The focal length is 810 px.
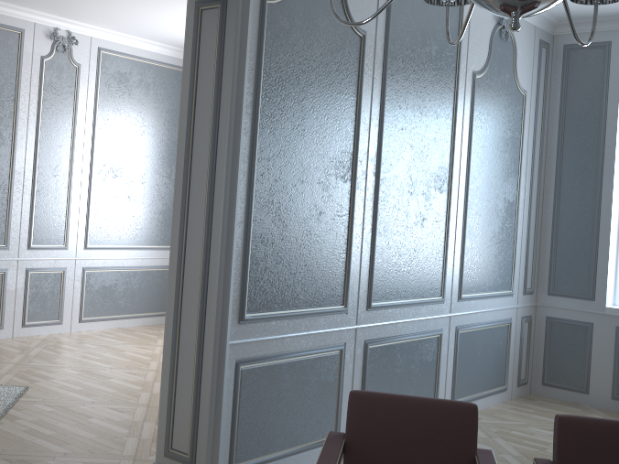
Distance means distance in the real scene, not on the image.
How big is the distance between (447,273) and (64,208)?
3652 mm

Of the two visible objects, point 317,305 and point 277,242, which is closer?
point 277,242

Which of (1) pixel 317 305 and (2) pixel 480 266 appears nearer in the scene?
(1) pixel 317 305

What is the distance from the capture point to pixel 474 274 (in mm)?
5303

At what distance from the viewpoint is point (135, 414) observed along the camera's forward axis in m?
4.71

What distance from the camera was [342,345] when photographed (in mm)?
4172

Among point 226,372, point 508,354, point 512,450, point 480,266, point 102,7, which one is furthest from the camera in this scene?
point 102,7

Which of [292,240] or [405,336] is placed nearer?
[292,240]

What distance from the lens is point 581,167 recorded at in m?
5.95

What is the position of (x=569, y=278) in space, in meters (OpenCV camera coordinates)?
(1.87, 0.33, 6.00)

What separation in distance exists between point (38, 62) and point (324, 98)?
3768 millimetres

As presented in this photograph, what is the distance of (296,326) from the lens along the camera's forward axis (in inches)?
152

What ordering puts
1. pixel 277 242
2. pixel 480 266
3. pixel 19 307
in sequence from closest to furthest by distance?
pixel 277 242 → pixel 480 266 → pixel 19 307

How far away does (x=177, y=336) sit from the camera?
11.7 ft

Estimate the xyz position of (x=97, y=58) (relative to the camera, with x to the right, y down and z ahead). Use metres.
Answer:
(-1.92, -1.57, 7.20)

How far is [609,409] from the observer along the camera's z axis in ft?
19.1

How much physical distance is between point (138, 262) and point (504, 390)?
12.1ft

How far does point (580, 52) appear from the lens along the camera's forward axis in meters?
5.96

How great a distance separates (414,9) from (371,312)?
169 centimetres

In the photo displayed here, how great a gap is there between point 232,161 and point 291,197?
42cm

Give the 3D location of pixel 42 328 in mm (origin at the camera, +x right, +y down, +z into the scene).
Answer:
(-2315, 835, 6969)

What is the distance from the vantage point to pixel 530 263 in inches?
237

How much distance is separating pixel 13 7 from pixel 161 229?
2557 mm
